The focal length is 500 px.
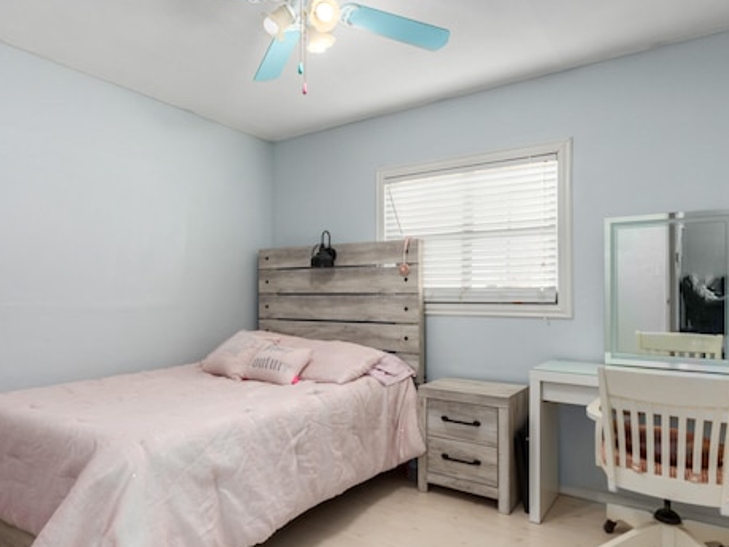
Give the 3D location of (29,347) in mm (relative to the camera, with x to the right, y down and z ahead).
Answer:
(-1813, 397, 2822)

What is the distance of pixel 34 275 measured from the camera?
112 inches

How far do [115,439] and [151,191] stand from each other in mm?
2067

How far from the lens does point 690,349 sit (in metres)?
2.55

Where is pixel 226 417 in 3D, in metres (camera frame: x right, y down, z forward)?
(-0.57, 0.60, 2.14)

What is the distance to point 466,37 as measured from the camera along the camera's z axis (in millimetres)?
2572

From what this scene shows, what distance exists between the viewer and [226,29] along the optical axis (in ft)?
8.18

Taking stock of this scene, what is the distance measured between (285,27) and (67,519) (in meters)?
1.88

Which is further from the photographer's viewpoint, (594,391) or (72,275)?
(72,275)

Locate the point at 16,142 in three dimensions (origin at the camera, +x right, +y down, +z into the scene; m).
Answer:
(-1.87, -0.71, 2.77)

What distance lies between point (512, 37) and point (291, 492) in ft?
8.11

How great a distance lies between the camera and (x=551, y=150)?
3008mm

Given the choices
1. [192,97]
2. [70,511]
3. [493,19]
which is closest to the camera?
[70,511]

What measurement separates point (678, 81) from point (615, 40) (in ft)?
1.34

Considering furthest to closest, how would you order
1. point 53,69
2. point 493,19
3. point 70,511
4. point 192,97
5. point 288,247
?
point 288,247 > point 192,97 > point 53,69 > point 493,19 > point 70,511

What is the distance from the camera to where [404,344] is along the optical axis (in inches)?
135

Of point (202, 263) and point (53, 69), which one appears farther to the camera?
point (202, 263)

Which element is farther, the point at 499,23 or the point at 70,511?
the point at 499,23

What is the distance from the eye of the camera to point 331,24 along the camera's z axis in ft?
5.94

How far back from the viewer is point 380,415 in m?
2.96

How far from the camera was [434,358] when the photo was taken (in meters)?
3.47

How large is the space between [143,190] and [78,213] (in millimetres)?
469

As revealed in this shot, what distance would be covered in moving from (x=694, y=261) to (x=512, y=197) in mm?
1091
